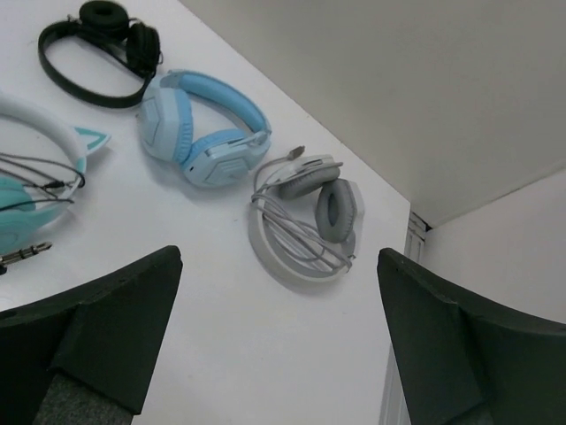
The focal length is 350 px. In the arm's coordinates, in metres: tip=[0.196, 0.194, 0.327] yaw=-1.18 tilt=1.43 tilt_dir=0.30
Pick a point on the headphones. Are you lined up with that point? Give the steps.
Headphones: at (217, 159)
Where the gripper would land if lowered vertically: (132, 351)
Offset right in the picture: about 0.040 m
Offset up in the picture: about 0.234 m
Picture right, in the arm's axes = (cos(yaw), sin(yaw)) = (cos(-1.18), sin(-1.18)) = (0.381, -0.925)
Picture up, in the arm's axes = (-sin(yaw), cos(yaw)) = (0.925, 0.381)
Move = offset right * picture right + offset up * picture up = 0.040 * (0.381, -0.925) + 0.234 * (0.925, 0.381) = (0.232, 0.052) m
Target = tip + move = (0.196, 0.194) + (0.232, 0.052) = (0.428, 0.246) m
Distance to move = sqrt(0.232^2 + 0.052^2) = 0.238 m
Lined up (within 0.02 m)? 0.238 >= 0.02, so no
